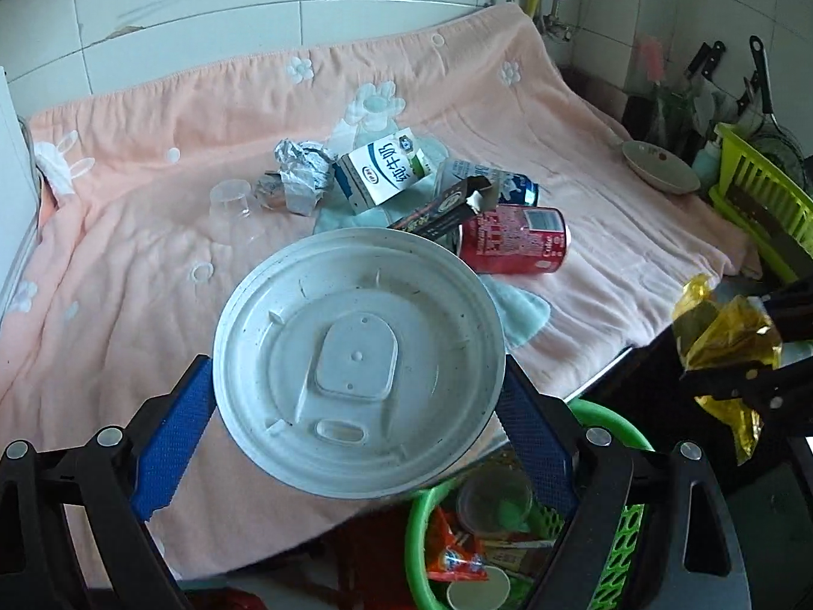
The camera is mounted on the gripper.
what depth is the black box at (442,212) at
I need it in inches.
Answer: 11.7in
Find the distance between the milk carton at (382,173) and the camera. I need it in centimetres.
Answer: 39.1cm
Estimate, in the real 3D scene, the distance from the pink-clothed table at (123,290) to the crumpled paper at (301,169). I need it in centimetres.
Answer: 21.8cm
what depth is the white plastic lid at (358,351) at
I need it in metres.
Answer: 0.117m
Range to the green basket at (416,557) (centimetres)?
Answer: 20.9cm
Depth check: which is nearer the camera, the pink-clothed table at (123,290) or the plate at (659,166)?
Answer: The pink-clothed table
